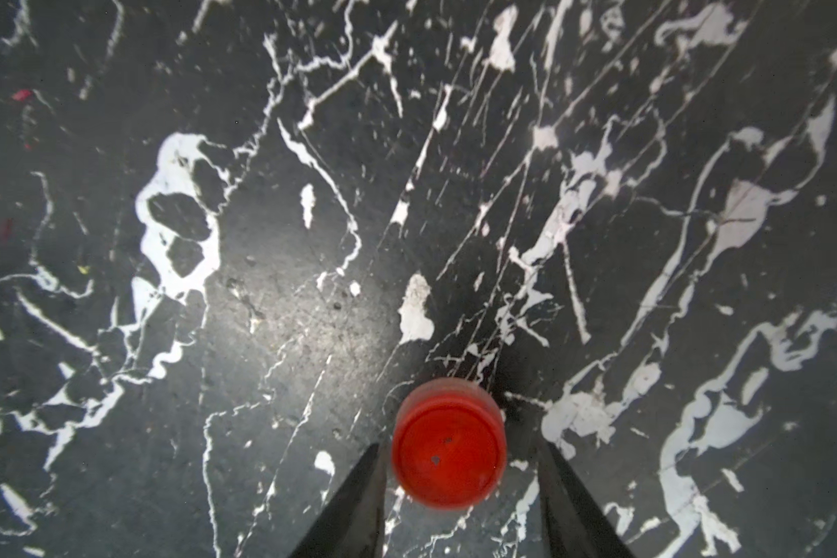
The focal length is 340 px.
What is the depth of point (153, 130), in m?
0.09
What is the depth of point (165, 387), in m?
0.10
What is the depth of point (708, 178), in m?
0.10
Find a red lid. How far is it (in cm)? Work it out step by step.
Pixel: (450, 435)
Edges: (392, 443), (505, 443)
Apparent span = 505 - 392 = 113 px
True span ≈ 2.9 cm
Depth = focal length · true span / apparent span = 340 · 2.9 / 113 = 8.7 cm
